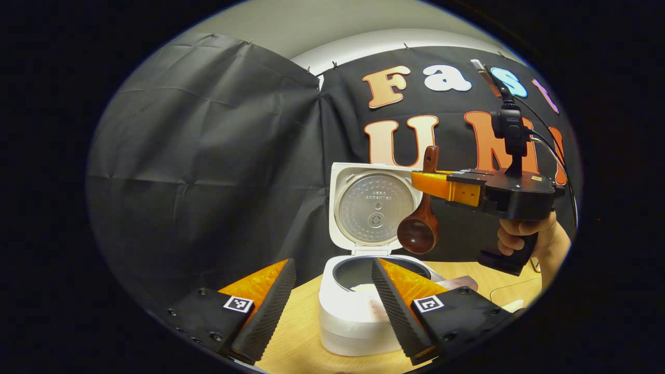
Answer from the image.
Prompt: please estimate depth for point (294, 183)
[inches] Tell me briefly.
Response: It's 31.2 in away.

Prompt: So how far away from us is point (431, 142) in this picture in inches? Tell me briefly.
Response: It's roughly 21.4 in from the lens.

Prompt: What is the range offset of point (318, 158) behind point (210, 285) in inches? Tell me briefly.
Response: The gap is 19.4 in.

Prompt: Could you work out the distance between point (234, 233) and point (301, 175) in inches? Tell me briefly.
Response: Somewhere around 17.6 in.

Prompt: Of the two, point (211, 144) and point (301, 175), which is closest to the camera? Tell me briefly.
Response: It looks like point (211, 144) is nearer.

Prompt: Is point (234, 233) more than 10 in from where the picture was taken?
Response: yes

